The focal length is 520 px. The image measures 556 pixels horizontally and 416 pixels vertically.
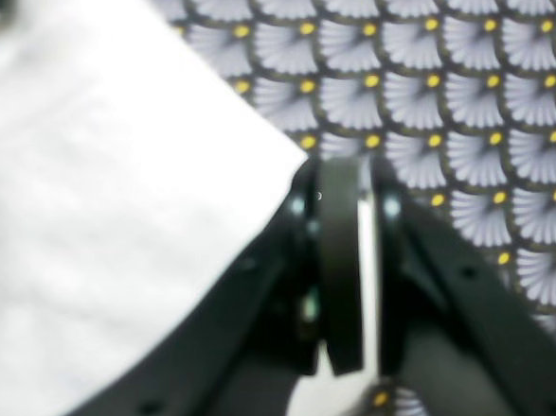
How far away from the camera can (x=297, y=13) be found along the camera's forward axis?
233mm

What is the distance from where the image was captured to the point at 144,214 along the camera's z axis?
20.8cm

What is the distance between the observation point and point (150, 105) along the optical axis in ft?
0.724

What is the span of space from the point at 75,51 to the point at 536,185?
200 millimetres

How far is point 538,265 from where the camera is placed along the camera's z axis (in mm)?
207

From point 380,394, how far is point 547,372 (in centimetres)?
15.3

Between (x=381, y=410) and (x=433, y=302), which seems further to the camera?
(x=381, y=410)

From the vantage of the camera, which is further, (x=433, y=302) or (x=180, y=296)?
(x=180, y=296)

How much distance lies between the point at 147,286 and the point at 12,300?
47 mm

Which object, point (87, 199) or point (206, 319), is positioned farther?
point (87, 199)

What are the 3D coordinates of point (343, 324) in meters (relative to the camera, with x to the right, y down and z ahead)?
(0.012, 0.022, 0.096)

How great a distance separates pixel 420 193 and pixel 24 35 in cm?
17.4

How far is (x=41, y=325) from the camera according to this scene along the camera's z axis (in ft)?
0.640

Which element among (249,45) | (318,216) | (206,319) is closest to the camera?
(206,319)

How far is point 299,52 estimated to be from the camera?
0.229 metres

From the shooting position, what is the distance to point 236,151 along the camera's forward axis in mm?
216

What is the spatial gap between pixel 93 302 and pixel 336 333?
12.5 cm

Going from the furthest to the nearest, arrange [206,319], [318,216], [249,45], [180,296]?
1. [249,45]
2. [180,296]
3. [318,216]
4. [206,319]

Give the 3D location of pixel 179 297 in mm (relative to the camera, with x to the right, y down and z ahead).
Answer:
(-35, 33, 196)

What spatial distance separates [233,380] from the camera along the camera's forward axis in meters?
0.067

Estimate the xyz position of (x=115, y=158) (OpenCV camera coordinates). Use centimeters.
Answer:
(-6.2, -1.9, 21.6)

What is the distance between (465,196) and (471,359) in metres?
0.161

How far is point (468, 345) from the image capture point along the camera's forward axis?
67mm
